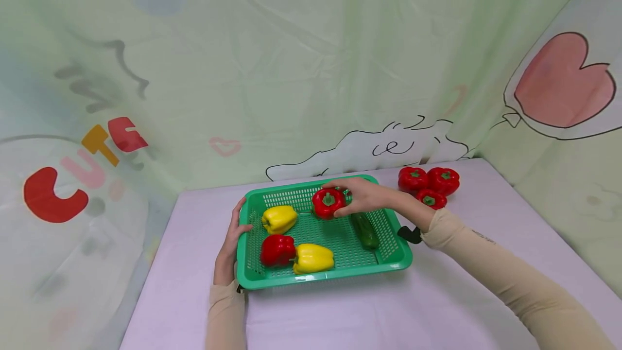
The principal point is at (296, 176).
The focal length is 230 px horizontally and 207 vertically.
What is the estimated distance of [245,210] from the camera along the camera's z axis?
1.894ft

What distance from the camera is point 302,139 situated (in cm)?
60.3

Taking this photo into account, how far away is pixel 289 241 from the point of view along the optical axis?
0.520 metres

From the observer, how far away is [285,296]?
1.710 feet

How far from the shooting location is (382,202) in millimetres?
406

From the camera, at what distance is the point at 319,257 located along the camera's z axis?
506 millimetres

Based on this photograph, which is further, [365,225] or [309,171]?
[309,171]

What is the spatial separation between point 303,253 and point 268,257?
7.7 cm

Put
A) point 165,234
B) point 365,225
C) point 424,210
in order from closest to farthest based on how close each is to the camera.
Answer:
1. point 424,210
2. point 365,225
3. point 165,234

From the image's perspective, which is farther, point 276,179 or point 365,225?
point 276,179

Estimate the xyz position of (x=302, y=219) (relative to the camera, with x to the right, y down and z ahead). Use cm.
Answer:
(1.7, 13.2, 64.1)

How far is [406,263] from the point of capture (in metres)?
0.439

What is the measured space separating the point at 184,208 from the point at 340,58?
0.652 meters

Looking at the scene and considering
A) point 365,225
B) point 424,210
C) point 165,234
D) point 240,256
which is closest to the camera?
point 424,210

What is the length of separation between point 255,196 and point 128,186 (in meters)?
0.307

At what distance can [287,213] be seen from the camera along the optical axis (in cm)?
60.9

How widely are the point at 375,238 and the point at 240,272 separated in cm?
31.6

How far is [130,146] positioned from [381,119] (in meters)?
0.624

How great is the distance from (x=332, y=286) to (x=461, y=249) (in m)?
0.286

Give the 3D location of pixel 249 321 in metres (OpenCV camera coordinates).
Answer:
(-0.101, 0.348, 0.504)

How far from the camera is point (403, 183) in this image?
618 millimetres

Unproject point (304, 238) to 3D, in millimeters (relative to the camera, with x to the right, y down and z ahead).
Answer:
(21, 181, 607)
